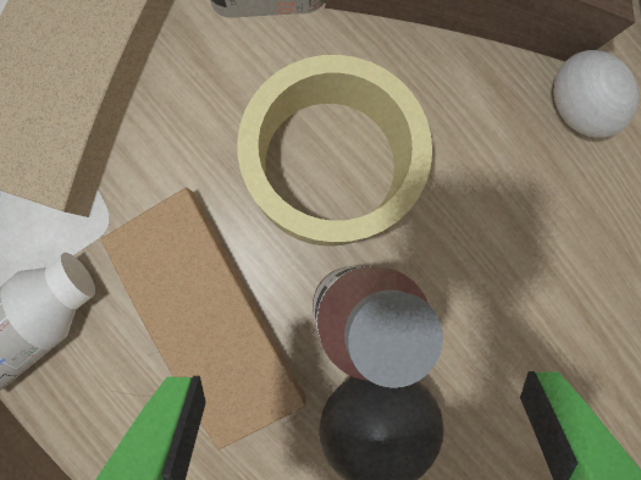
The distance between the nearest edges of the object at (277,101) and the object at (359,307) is 1.2 centimetres.
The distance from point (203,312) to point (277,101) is 11.8 centimetres.
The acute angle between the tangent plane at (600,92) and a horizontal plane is 36 degrees.
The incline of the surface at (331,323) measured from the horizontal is 70 degrees.
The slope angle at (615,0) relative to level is 0 degrees.
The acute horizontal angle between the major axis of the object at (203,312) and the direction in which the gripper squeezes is 62 degrees.
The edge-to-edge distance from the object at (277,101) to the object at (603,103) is 9.8 centimetres.
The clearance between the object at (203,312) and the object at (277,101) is 3.0 centimetres.
